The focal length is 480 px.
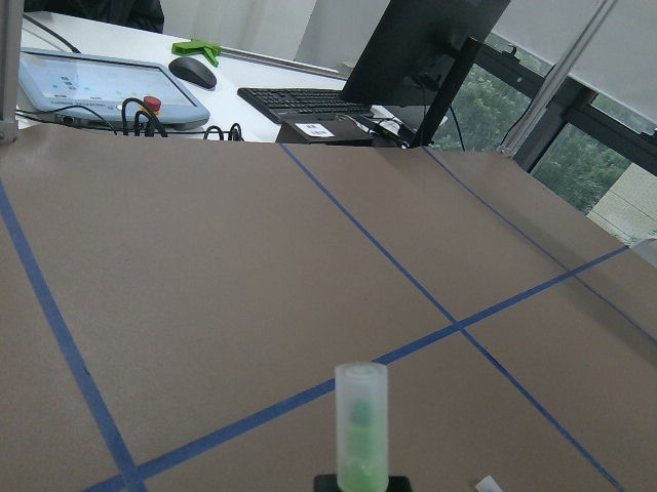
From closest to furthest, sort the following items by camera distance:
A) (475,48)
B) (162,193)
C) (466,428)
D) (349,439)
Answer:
1. (349,439)
2. (466,428)
3. (162,193)
4. (475,48)

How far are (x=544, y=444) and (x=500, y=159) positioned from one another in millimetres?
926

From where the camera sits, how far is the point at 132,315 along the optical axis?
38.6cm

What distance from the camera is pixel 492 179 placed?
108.9cm

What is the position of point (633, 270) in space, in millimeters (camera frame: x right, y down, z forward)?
(650, 47, 1011)

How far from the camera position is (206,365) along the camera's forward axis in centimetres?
37.9

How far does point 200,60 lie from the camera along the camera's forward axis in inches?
46.93

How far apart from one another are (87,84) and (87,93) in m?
0.037

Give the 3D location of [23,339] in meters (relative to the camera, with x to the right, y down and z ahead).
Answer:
(-0.213, 0.064, 0.331)

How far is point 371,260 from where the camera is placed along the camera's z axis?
1.981ft

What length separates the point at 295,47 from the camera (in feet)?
7.476

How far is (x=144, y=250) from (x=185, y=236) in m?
0.051

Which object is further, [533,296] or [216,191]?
[533,296]

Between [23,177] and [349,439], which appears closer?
[349,439]

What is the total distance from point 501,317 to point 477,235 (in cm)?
20.8

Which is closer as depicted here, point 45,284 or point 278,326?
point 45,284

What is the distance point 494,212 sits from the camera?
926 mm

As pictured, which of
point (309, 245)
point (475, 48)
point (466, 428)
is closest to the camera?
point (466, 428)

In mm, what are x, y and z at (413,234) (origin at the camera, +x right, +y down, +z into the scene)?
(126, -21, 707)

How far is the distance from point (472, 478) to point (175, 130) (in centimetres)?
72.8

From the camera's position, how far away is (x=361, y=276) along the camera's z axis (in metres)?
0.569

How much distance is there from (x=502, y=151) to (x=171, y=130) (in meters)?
0.882

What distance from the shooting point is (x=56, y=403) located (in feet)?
1.010
